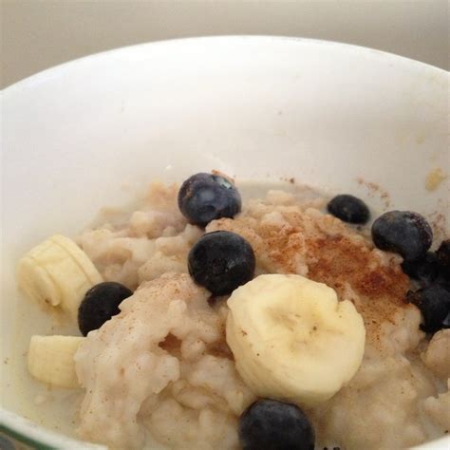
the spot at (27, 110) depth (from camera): 245 millimeters.
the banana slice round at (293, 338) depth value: 205 millimeters.
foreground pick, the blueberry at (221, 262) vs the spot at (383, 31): The blueberry at (221, 262).
